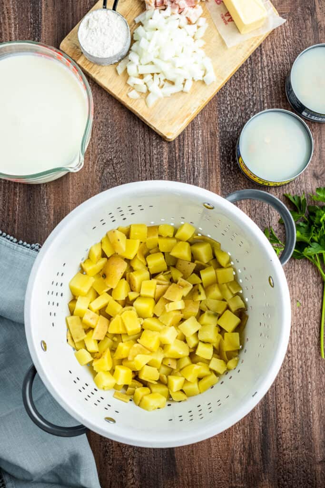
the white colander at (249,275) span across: 25cm
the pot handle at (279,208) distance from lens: 63cm
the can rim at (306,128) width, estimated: 8cm
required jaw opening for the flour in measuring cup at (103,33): 5cm
